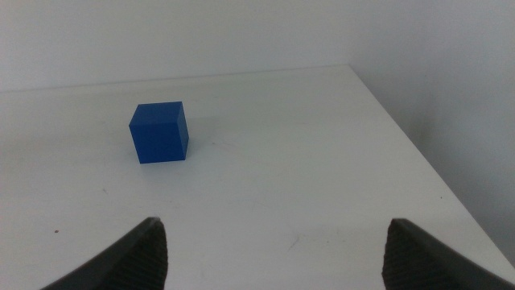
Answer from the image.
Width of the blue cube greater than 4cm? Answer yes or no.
Yes.

